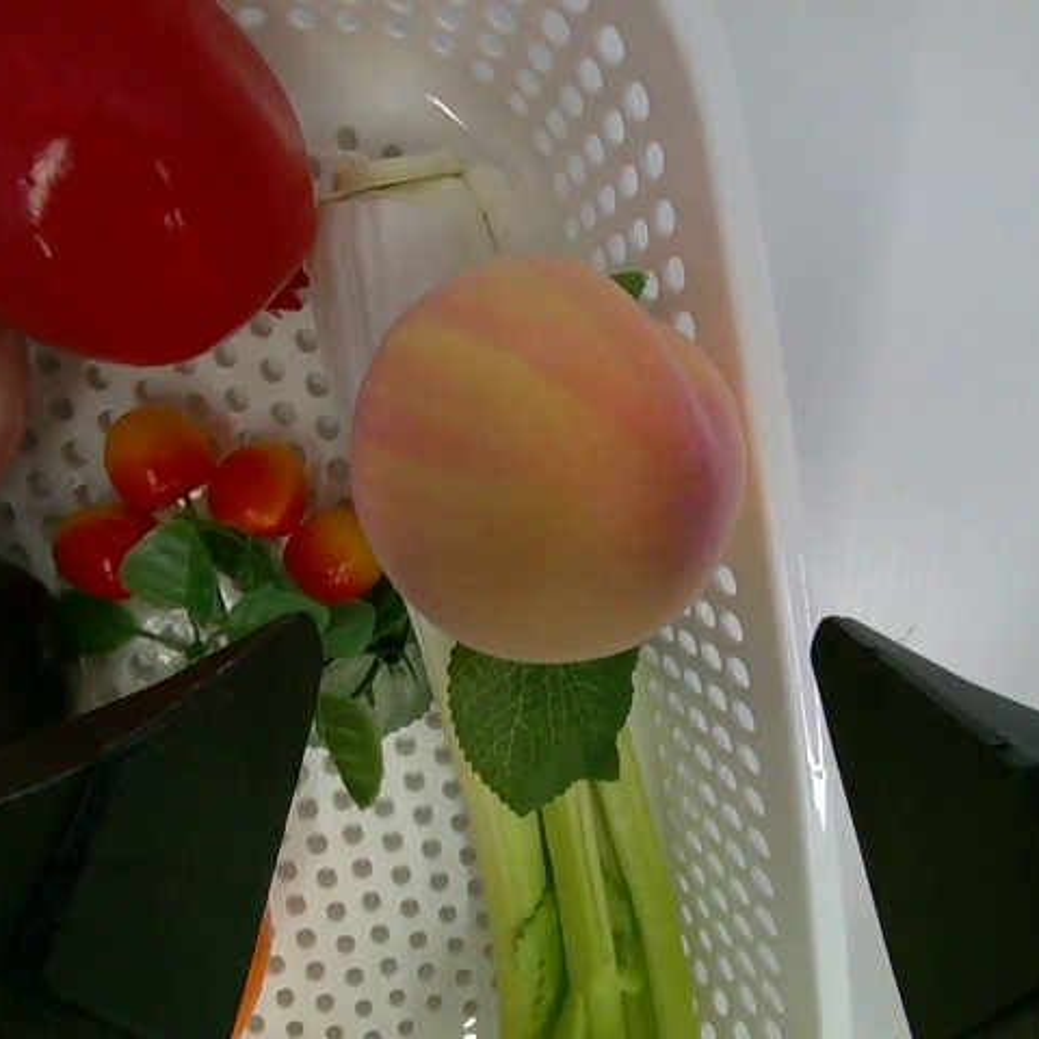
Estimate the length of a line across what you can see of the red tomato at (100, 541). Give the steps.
Actual size: about 2.2 cm
Opposite edges: (82, 590), (114, 505)
Size in pixels = sqrt((114 - 82)^2 + (590 - 505)^2) = 91 px
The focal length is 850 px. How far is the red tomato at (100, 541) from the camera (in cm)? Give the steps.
Depth = focal length * actual size / size in pixels = 850 * 2.2 / 91 = 20.5 cm
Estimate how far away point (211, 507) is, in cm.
20.9
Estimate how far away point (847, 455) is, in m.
0.270
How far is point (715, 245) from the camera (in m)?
0.164
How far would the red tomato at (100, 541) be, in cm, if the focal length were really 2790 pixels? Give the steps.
Depth = focal length * actual size / size in pixels = 2790 * 2.2 / 91 = 67.5 cm
